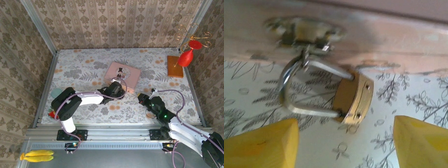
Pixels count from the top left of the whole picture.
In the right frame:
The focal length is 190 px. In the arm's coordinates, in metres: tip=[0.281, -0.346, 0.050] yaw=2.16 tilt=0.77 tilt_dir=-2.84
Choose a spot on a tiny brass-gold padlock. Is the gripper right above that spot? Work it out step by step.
Tiny brass-gold padlock: at (355, 97)
Spot straight below the gripper: (339, 125)
Error right in the image ≈ 0.006 m
Error up in the image ≈ 0.015 m
Image right, in the arm's axes = (cos(yaw), sin(yaw)) = (cos(2.16), sin(2.16)) = (-0.556, 0.831)
Image up, in the arm's axes = (-sin(yaw), cos(yaw)) = (-0.831, -0.556)
Move = error right × image right + error up × image up = 0.006 × (-0.556, 0.831) + 0.015 × (-0.831, -0.556) = (-0.016, -0.003) m
Target = tip + move = (0.281, -0.346) + (-0.016, -0.003) = (0.265, -0.349) m
Length of the move = √((-0.016)² + (-0.003)²) = 0.016 m
Lined up (within 0.02 m)? 0.016 < 0.02, so yes
